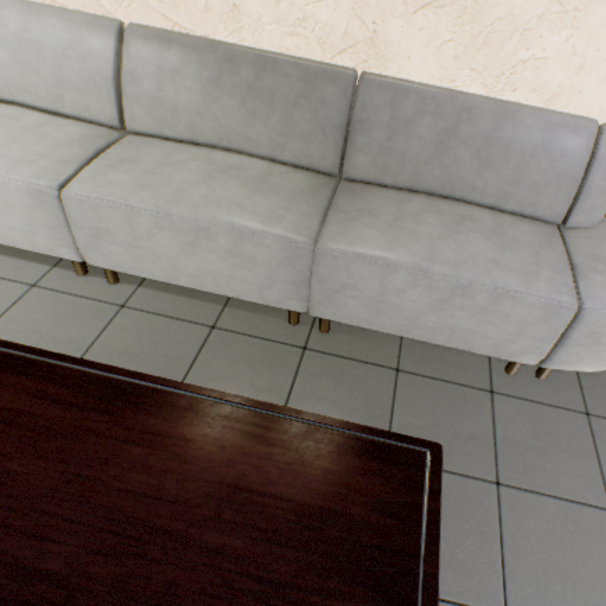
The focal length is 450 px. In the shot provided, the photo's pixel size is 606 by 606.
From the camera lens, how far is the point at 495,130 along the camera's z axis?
6.97 ft

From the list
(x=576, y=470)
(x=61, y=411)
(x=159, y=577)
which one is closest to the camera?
(x=159, y=577)

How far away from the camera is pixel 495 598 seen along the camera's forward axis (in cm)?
155

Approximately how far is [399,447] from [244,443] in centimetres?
48

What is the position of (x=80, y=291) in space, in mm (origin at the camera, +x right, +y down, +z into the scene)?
(-1190, -57, 2553)

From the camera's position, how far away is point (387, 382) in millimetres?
2227

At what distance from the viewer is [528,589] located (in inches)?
62.0

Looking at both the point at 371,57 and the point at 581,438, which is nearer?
the point at 581,438

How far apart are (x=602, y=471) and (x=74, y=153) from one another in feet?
9.79

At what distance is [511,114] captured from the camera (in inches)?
82.7

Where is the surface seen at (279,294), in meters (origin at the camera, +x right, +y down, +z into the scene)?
(-0.11, -0.04, 2.26)

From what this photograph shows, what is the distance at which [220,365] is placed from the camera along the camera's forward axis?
2.25 m

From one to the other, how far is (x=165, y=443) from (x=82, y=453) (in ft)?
0.72

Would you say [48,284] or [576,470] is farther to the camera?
[48,284]

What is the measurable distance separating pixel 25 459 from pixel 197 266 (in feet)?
3.79

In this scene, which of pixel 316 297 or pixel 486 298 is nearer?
pixel 486 298

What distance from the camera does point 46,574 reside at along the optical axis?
3.66 ft

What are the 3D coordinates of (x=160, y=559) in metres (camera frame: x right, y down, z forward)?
(-0.35, 0.64, 1.14)

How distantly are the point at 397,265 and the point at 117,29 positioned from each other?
1.86 meters

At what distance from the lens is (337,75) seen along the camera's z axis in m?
2.22

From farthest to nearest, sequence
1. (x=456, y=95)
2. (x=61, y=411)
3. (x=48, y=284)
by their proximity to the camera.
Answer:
(x=48, y=284) → (x=456, y=95) → (x=61, y=411)

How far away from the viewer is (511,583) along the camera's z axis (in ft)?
5.22

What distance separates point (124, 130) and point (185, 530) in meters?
2.23
